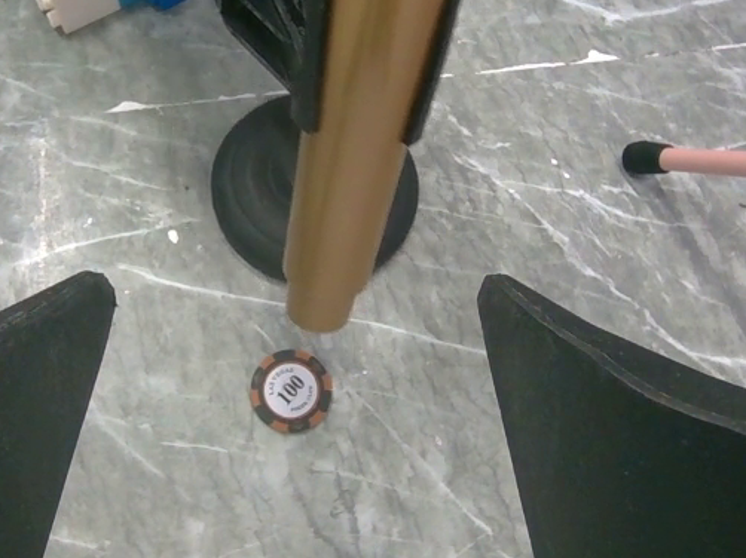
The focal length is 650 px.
Q1. What is the depth gap between the gripper fingertips and the poker chip, along the approach direction only?
Options: 0.094 meters | 0.153 meters | 0.058 meters
A1. 0.058 meters

